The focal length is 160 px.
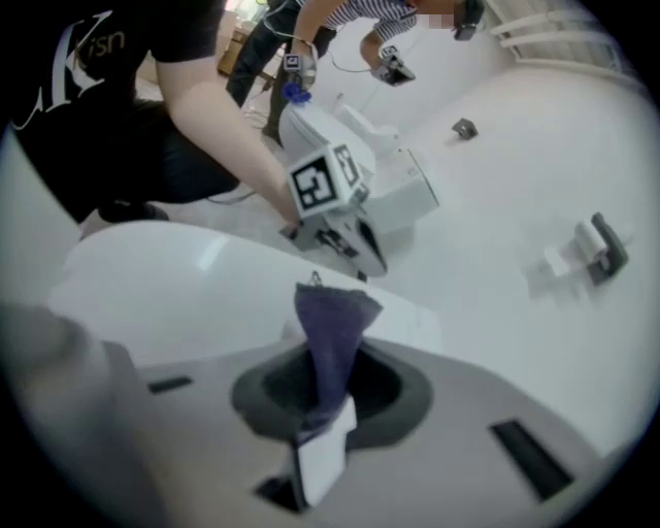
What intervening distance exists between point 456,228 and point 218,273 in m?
0.855

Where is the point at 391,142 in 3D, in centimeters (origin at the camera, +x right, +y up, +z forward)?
(54.4, 107.3, 116.1)

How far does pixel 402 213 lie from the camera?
0.601 metres

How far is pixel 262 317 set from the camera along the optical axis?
0.135 m

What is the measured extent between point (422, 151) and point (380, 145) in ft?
1.239

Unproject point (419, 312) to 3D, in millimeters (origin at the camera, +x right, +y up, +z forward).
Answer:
(196, -115, 312)

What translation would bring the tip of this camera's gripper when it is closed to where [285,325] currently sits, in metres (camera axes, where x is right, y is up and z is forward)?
(-0.039, -0.011, 0.039)

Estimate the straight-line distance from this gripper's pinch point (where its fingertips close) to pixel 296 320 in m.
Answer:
0.056

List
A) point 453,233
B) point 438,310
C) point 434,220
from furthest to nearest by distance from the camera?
1. point 434,220
2. point 453,233
3. point 438,310

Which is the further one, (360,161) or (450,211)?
(450,211)

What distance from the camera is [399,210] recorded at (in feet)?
1.947

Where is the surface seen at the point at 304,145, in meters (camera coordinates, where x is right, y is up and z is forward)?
(-0.095, 0.416, 0.484)

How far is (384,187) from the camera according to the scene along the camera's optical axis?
1.940ft

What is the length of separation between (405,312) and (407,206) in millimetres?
463

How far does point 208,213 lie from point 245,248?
0.628 meters

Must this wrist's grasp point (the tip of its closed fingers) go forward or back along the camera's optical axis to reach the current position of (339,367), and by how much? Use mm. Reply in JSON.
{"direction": "back", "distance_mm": 30}

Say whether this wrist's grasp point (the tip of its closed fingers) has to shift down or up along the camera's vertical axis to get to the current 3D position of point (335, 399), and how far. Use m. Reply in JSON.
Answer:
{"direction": "down", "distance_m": 0.026}

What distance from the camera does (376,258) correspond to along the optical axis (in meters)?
0.211

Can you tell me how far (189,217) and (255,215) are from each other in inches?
11.60

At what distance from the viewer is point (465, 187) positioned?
63.9cm

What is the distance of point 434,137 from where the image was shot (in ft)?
3.310

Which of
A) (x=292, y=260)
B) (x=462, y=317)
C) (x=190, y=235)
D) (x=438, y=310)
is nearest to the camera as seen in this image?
(x=190, y=235)

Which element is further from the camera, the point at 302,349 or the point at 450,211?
the point at 450,211

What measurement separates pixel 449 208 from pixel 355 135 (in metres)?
0.602

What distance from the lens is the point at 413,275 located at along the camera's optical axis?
688 mm

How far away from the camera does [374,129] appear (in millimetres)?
1224

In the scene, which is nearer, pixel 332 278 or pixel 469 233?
pixel 332 278
